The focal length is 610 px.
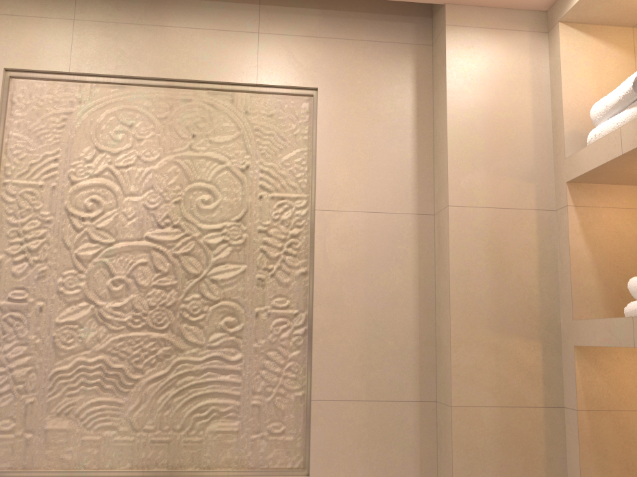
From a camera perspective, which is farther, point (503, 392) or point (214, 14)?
point (214, 14)

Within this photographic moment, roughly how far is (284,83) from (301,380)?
1036 millimetres

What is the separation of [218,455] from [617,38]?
193 cm

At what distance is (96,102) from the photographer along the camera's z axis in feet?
6.90

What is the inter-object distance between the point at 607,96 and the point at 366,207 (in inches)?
32.4

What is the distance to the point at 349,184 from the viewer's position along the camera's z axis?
2.13 metres

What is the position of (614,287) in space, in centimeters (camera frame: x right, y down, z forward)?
(94, 15, 193)

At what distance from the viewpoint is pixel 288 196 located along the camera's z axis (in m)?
2.12

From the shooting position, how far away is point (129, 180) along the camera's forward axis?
2.08m

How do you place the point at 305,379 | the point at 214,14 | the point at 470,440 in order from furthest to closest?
the point at 214,14, the point at 305,379, the point at 470,440

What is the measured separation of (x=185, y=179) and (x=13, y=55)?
2.36ft

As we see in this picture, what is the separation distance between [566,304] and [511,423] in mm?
414

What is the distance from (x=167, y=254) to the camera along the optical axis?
204cm

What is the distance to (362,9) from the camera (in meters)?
2.24

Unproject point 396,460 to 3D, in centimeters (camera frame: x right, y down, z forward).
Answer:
(26, 73, 199)

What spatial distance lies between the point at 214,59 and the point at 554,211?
1.28 meters

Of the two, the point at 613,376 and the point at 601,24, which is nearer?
the point at 613,376

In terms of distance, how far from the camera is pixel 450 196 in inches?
78.7

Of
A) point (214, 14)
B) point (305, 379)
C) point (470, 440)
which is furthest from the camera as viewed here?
point (214, 14)

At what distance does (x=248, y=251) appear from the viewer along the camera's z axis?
6.82 feet

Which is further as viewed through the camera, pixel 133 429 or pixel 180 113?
pixel 180 113

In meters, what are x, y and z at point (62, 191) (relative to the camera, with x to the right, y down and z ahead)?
(-0.86, -0.16, 2.04)

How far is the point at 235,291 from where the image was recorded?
2.05 m
